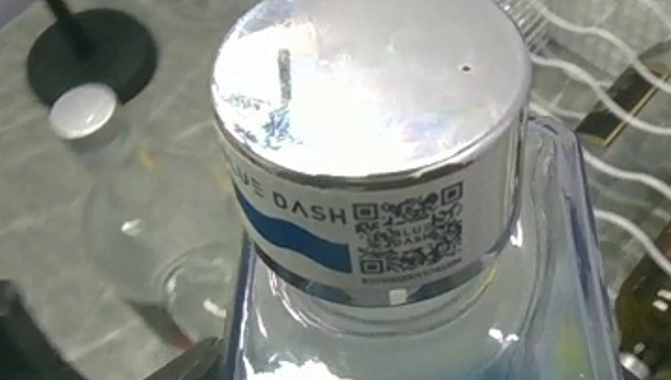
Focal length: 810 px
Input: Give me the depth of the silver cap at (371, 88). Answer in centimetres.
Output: 8.2
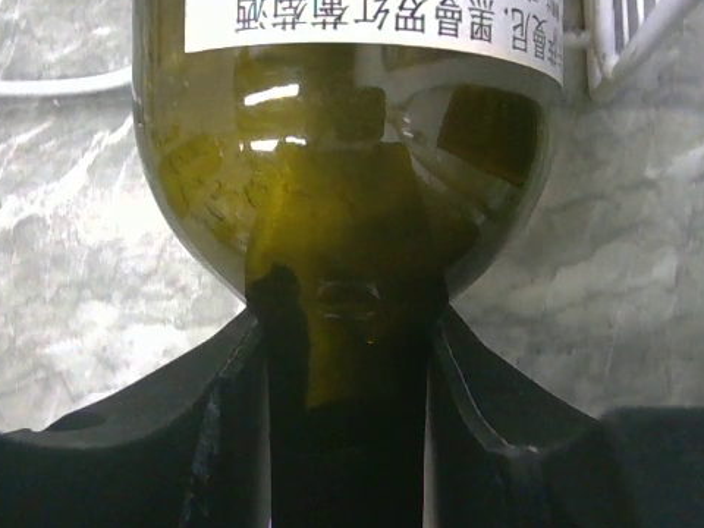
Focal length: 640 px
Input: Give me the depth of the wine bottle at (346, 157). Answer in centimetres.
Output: 8.9
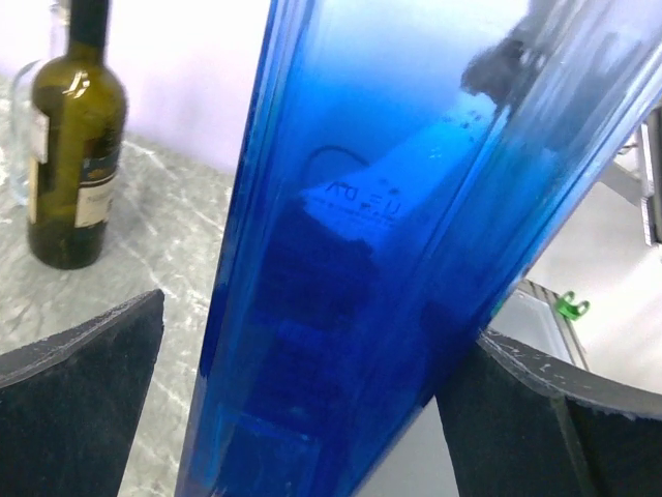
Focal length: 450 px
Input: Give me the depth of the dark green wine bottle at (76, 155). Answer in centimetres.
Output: 37.1
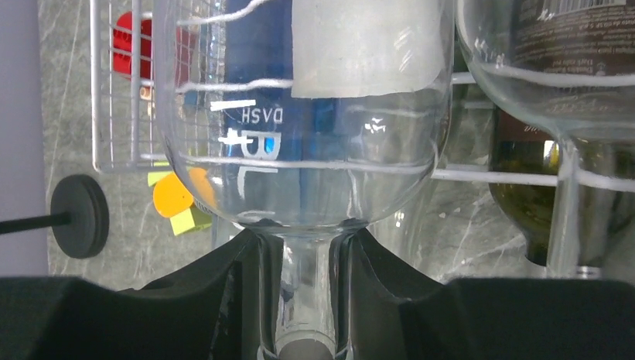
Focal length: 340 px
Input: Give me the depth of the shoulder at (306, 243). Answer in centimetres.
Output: 10.9
